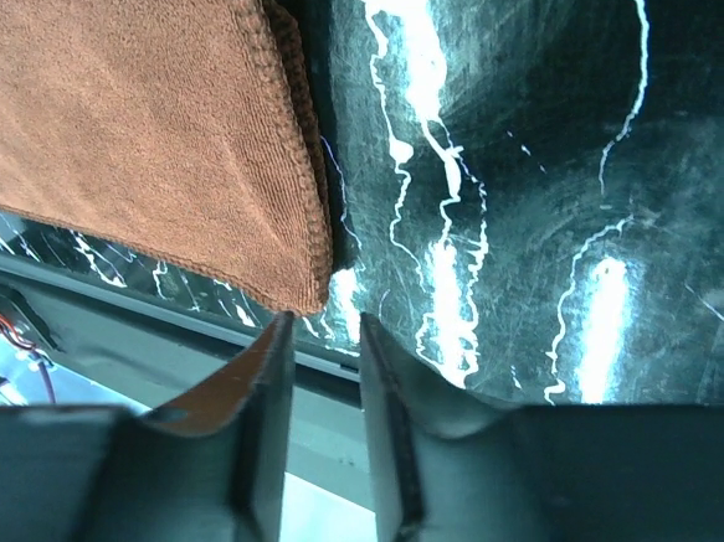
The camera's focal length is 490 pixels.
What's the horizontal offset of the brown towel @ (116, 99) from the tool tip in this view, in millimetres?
left 73 millimetres
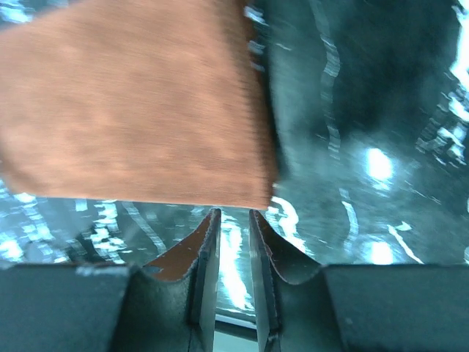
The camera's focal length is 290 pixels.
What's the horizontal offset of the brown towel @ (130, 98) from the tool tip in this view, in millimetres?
left 72 millimetres
